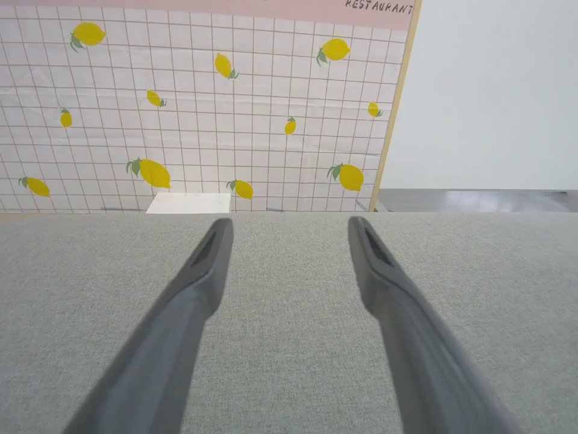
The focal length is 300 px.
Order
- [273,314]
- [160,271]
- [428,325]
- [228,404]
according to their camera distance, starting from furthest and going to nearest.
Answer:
[160,271]
[273,314]
[228,404]
[428,325]

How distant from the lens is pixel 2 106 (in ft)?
2.221

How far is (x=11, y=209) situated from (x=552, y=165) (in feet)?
6.545

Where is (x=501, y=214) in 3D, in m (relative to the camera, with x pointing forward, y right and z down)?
(0.453, 0.327, -0.003)

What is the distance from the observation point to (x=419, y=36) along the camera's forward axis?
0.865m

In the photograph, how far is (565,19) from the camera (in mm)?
906

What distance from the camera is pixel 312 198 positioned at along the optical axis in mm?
947

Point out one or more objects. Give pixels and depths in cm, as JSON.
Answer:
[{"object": "lemon-patterned tiled panel", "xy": [165, 102], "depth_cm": 73.3}]

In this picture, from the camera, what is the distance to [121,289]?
251 mm

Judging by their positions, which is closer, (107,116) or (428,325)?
(428,325)

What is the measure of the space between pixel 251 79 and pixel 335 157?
0.324 meters

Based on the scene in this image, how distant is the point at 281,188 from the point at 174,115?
0.367m

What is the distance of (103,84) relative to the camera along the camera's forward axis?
0.688m

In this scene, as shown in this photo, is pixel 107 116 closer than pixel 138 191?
Yes

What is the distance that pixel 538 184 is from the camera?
4.150 feet

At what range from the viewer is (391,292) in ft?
0.244

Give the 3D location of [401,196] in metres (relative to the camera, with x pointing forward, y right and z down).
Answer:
(1.200, 0.458, -0.085)

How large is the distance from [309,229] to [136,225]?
0.210m
